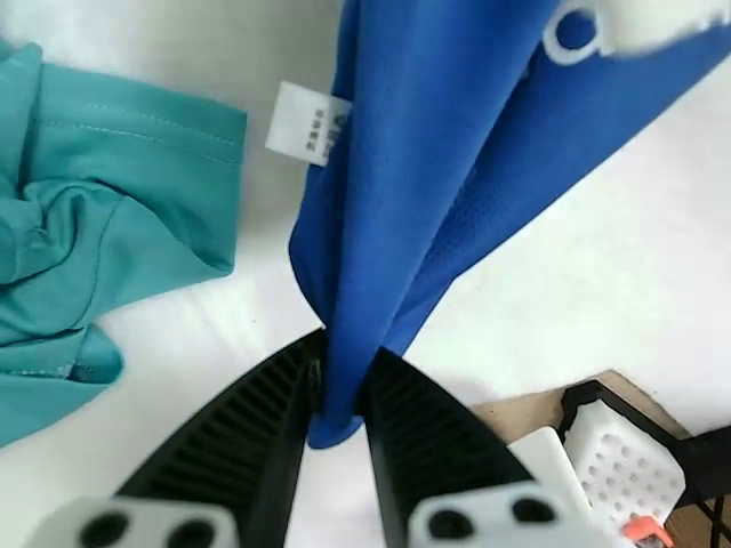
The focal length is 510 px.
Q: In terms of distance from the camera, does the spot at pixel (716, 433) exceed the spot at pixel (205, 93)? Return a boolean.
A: True
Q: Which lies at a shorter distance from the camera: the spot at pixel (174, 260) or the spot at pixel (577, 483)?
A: spot at pixel (174, 260)
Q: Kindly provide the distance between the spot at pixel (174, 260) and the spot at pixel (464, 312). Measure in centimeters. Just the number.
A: 10.6
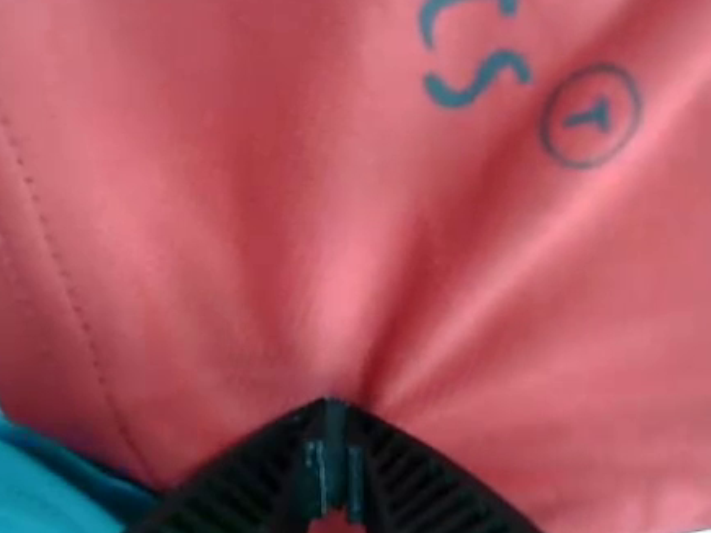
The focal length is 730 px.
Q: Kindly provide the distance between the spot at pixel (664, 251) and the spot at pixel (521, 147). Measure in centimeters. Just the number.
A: 3.0
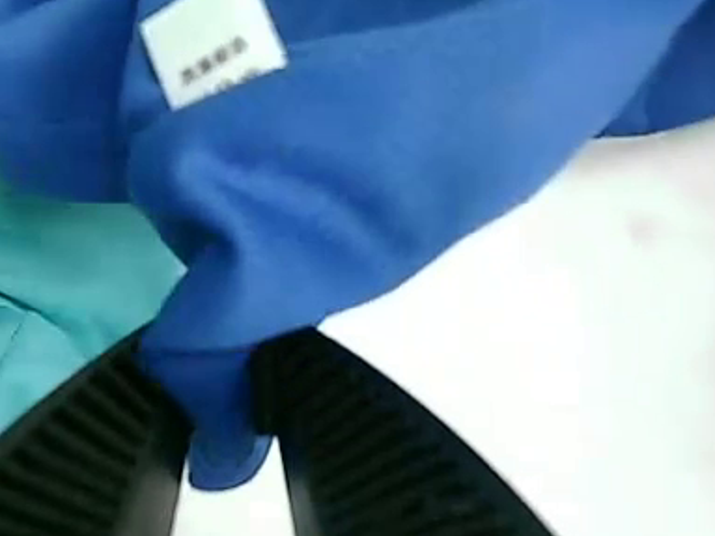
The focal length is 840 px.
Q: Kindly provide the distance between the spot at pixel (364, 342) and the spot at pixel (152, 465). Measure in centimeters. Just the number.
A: 10.7
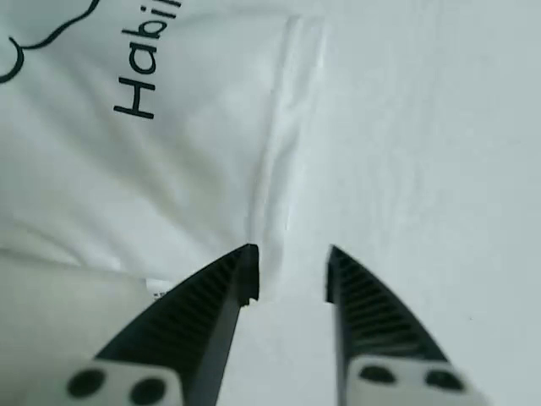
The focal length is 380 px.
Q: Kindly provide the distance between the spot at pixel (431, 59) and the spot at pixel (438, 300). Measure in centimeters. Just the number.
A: 13.2
